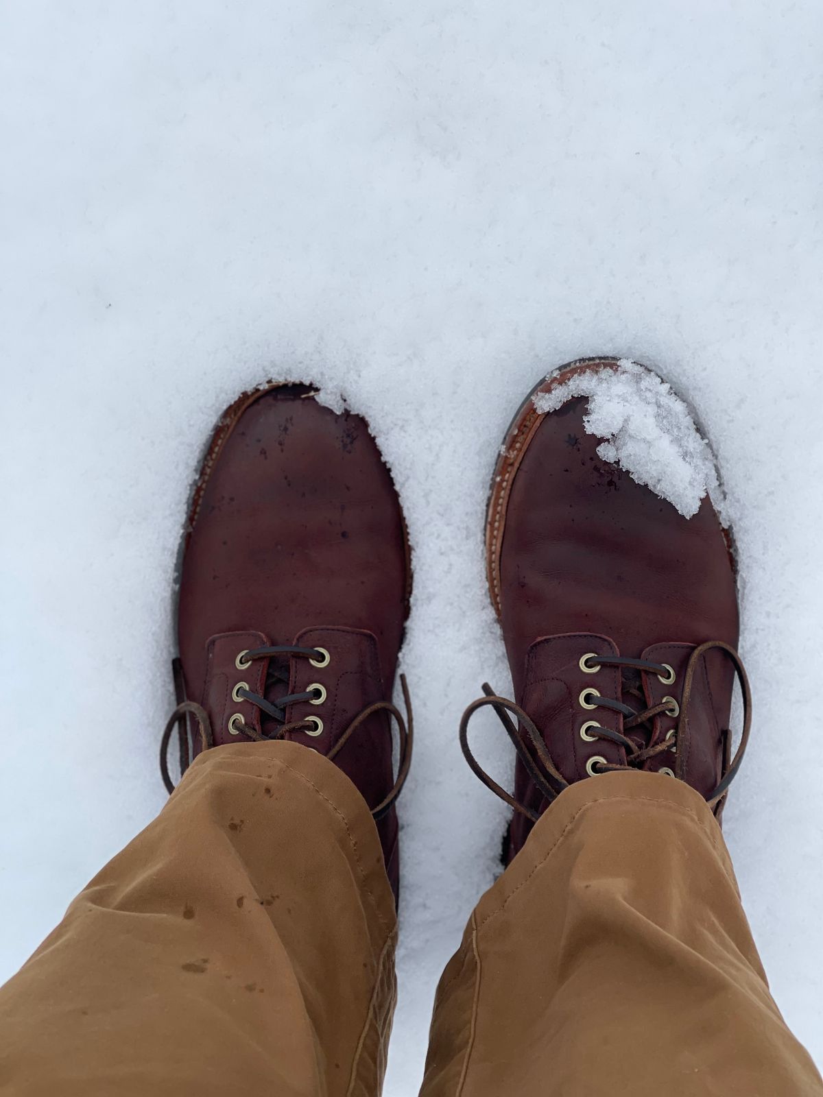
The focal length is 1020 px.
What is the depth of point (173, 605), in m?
0.489
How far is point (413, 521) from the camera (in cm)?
47.8
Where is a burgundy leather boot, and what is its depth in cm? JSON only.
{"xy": [293, 595], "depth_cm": 46.8}
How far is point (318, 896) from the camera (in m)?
0.362
